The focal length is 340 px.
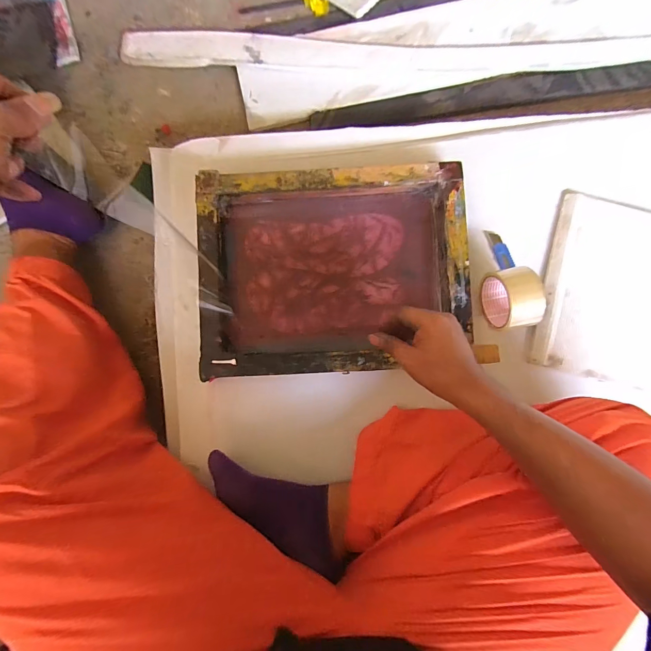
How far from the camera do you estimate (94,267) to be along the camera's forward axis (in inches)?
22.44

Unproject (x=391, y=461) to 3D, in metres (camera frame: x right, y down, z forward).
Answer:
(0.093, 0.191, 0.484)

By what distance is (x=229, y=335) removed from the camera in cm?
51.6

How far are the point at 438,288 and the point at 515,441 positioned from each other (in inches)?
10.34

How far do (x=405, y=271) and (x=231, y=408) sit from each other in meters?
0.351

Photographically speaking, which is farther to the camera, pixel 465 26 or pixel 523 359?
pixel 465 26

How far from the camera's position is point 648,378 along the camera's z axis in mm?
639

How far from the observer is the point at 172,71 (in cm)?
62.1

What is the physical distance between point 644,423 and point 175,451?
62.5 cm

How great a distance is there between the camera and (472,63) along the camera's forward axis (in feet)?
2.086

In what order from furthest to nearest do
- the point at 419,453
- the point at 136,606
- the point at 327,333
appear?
the point at 327,333 > the point at 419,453 > the point at 136,606

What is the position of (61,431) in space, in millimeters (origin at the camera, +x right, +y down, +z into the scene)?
(-326, 131, 426)

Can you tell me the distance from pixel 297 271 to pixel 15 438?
40.5 cm

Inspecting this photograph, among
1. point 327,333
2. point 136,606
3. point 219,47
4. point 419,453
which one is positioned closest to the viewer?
point 136,606

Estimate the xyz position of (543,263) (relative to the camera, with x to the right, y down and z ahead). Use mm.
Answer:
(352, -100, 557)

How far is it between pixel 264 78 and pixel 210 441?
24.85 inches

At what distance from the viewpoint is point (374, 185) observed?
52.6 cm

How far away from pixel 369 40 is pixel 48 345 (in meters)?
0.726

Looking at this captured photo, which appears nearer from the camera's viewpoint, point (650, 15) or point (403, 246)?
point (403, 246)

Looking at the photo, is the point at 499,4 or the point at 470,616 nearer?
the point at 470,616

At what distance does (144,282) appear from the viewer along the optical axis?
0.617 metres

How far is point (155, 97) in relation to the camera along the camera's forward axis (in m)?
0.625

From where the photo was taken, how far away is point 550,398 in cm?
52.0
